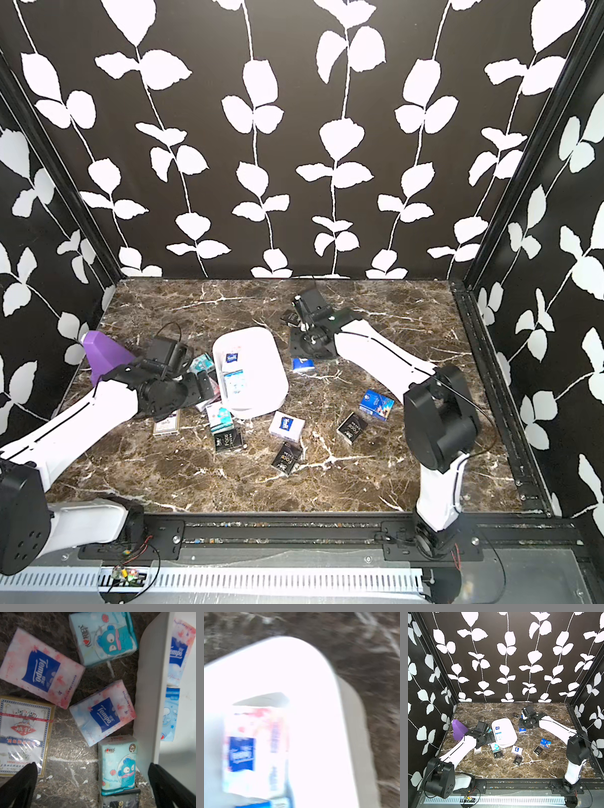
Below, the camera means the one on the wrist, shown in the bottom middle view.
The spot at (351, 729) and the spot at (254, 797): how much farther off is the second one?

8.7 cm.

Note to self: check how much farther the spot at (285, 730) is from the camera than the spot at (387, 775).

5.2 cm.

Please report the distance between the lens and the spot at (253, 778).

25.8 cm.

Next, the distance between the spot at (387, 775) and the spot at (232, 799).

15.0 cm.

